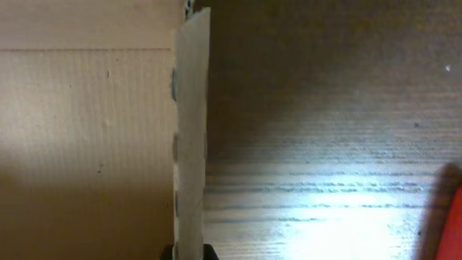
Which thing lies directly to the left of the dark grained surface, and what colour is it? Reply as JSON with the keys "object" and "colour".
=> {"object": "cardboard-like material", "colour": "tan brown"}
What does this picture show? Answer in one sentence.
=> It is a blurry close-up of a brown cardboard surface with a raised edge, beside a dark, wood-grained surface with a bright reflection and a bit of red at the corner.
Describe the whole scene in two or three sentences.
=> The left side is filled by tan, cardboard-like material whose pale edge runs from top to bottom of the view. To the right is a dark brown surface with horizontal grain lines and a bright glare near the bottom. Part of a red object shows at the lower right, and small dark tips are visible at the bottom edge.
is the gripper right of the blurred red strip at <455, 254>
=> No.
